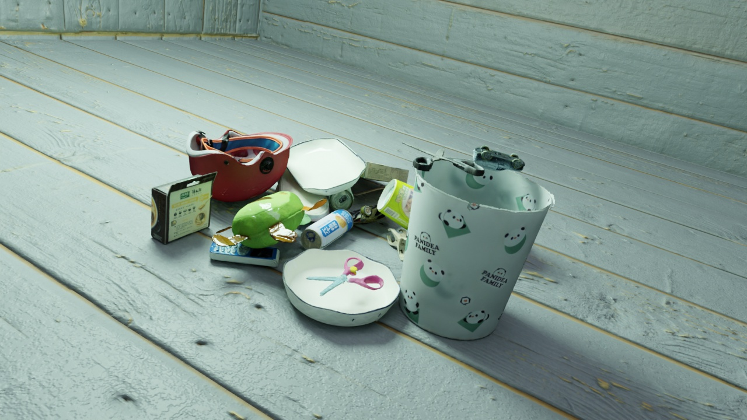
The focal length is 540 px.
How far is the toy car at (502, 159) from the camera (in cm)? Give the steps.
Edge pixels: (473, 153), (523, 167)
Real size across the view ≈ 9.1 cm
Size in pixels = √((523 − 473)² + (167 − 153)²) = 52 px
Depth = focal length × real size / size in pixels = 540 × 9.1 / 52 = 94.5 cm
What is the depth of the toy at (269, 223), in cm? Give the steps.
Edge pixels: (212, 239), (326, 200)
Real size across the view ≈ 22.6 cm
Size in pixels = √((326 − 212)² + (239 − 200)²) = 120 px
Depth = focal length × real size / size in pixels = 540 × 22.6 / 120 = 101.7 cm
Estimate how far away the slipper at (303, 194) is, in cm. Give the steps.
Edge pixels: (281, 176), (326, 215)
Real size across the view ≈ 13.8 cm
Size in pixels = √((326 − 281)² + (215 − 176)²) = 60 px
Depth = focal length × real size / size in pixels = 540 × 13.8 / 60 = 124.2 cm
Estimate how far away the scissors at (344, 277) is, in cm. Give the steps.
Edge pixels: (306, 278), (384, 283)
Real size across the view ≈ 12.9 cm
Size in pixels = √((384 − 306)² + (283 − 278)²) = 78 px
Depth = focal length × real size / size in pixels = 540 × 12.9 / 78 = 89.3 cm
